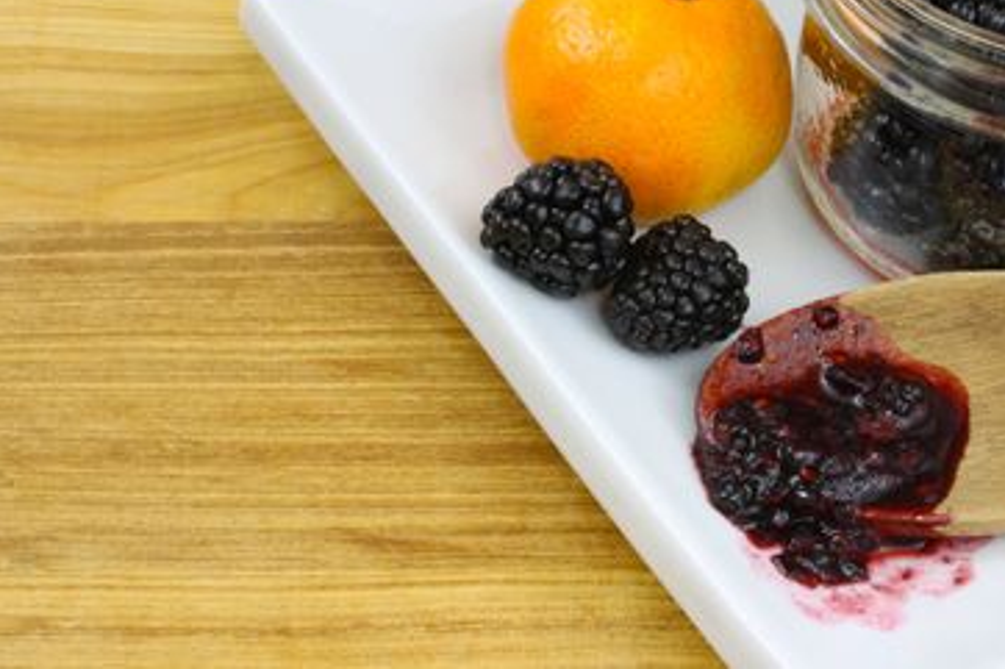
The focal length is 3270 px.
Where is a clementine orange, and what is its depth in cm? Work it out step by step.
Location: (651, 73)
Edges: (520, 6), (781, 142)
Apparent span = sqrt((781 - 520)^2 + (142 - 6)^2) = 294 px
Actual span ≈ 5.1 cm
Depth = focal length * actual span / apparent span = 3270 * 5.1 / 294 = 56.7 cm
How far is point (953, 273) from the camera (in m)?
0.553
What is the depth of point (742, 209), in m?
0.590
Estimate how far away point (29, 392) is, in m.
0.566
